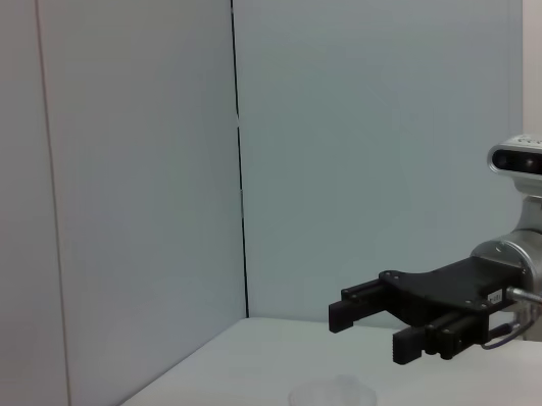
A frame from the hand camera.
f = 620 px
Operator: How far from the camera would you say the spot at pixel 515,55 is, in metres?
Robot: Its depth is about 0.793m.
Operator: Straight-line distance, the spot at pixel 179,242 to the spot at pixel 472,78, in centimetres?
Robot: 43.4cm or so.
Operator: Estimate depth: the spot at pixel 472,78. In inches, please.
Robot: I'd estimate 32.1in.
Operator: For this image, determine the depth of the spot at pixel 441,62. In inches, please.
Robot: 32.5in.
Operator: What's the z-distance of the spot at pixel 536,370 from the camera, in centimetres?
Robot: 72.8cm or so.
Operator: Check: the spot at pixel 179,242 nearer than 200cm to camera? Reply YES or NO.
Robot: YES
